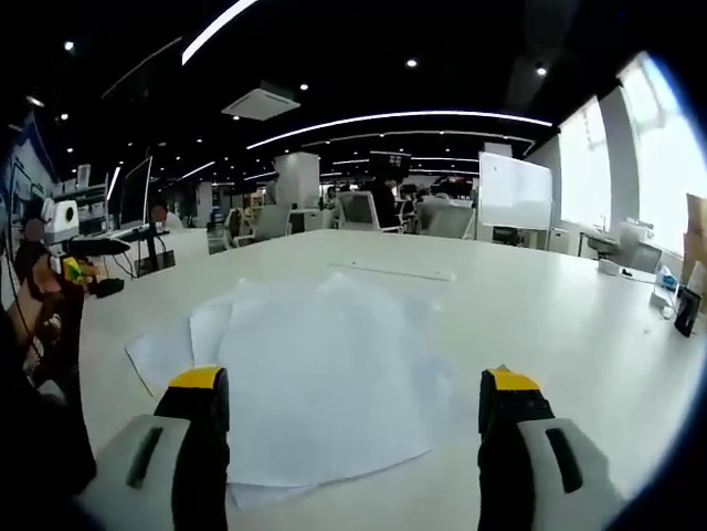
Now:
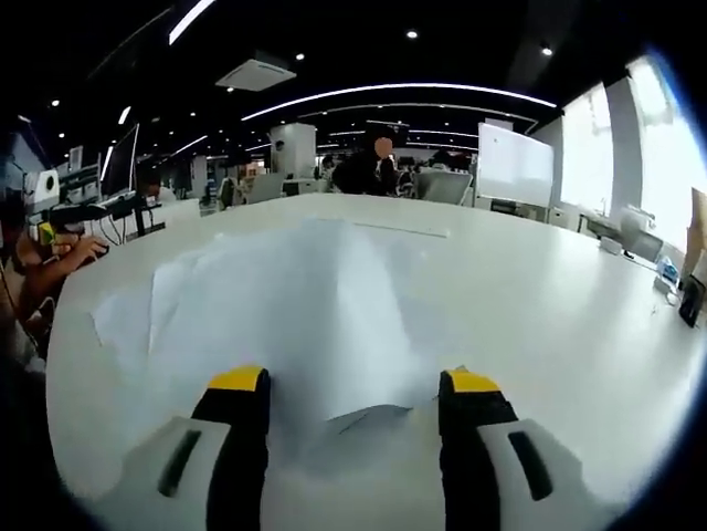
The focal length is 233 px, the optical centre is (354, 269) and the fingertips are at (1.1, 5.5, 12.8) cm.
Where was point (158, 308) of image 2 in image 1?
[200, 353]
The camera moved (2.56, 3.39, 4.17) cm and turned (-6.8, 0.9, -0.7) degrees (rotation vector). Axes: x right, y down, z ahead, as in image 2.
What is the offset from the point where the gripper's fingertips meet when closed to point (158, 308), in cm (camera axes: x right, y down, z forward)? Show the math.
Match in image 1: (200, 353)
Lens distortion: too large to triangulate
Depth ≈ 17.0 cm
Right of the camera ≈ -19.6 cm
Down from the camera ≈ 3.9 cm
From the fingertips = (right, down, depth) − fingertips = (-19.6, 3.9, 17.0) − (1.1, 5.5, 12.8) = (-20.7, -1.6, 4.2) cm
If I closed now, would that point be between the fingertips? no
